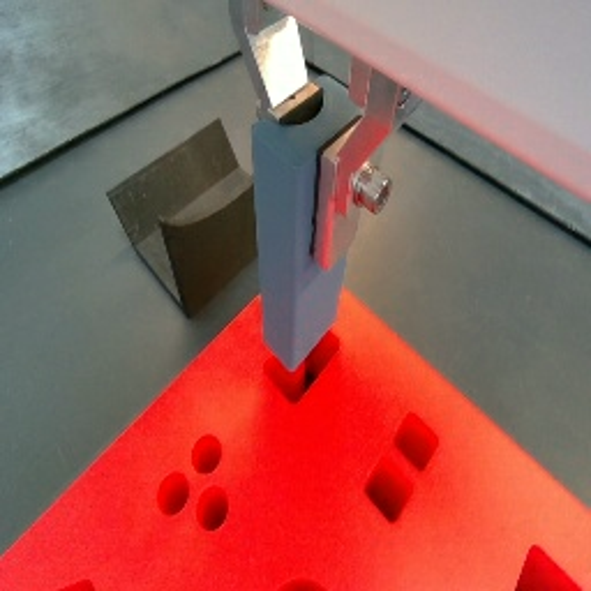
- In this image, which is closer: the spot at pixel (65, 61) or the spot at pixel (573, 222)?
A: the spot at pixel (65, 61) B: the spot at pixel (573, 222)
- B
- is the spot at pixel (35, 65) behind the spot at pixel (467, 548) depth-wise
A: No B: Yes
- B
- Depth to the spot at pixel (42, 208), please.
A: 8cm B: 13cm C: 34cm D: 21cm
- C
- I'd like the distance from the camera to the spot at pixel (155, 305).
A: 28cm B: 60cm C: 41cm
- A
